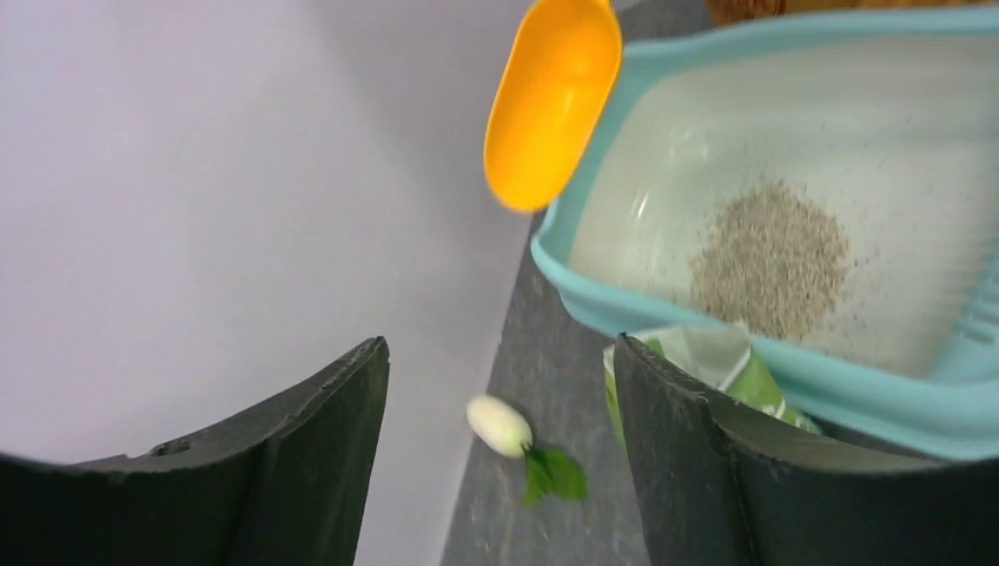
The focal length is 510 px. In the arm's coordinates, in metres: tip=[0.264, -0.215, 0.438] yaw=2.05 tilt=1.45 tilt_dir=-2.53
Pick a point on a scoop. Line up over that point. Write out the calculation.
Scoop: pixel (563, 64)
Going straight down, the gripper lands at: (896, 486)
Gap right in the picture ~ -0.012 m
Gap up in the picture ~ 0.191 m
Picture right, in the arm's axes = (cos(yaw), sin(yaw)) = (cos(2.05), sin(2.05)) = (-0.461, 0.887)
Picture up, in the arm's axes = (-sin(yaw), cos(yaw)) = (-0.887, -0.461)
Move = gap right * picture right + gap up * picture up = -0.012 * (-0.461, 0.887) + 0.191 * (-0.887, -0.461) = (-0.164, -0.099) m
Goal = tip + move = (0.264, -0.215) + (-0.164, -0.099) = (0.100, -0.314) m
Distance to move = sqrt((-0.164)**2 + (-0.099)**2) = 0.192 m
Already lined up (within 0.02 m)? 0.192 >= 0.02, so no
